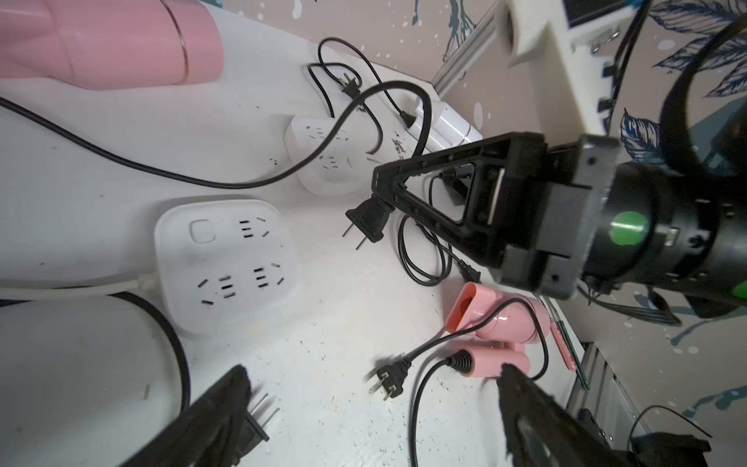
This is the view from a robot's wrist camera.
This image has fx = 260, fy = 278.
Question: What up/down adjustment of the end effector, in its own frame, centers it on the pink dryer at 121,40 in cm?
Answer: Jog 11.9cm up.

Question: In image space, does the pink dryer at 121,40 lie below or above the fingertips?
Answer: In the frame, the pink dryer at 121,40 is above the fingertips.

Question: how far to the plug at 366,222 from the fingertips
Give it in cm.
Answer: Around 9.4cm, I'd say.

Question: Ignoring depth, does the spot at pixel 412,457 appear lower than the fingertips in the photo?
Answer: Yes.

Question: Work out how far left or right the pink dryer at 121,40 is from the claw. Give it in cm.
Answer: Something like 19.8cm to the left.

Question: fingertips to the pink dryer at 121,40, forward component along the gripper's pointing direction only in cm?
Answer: It's 18.4cm.

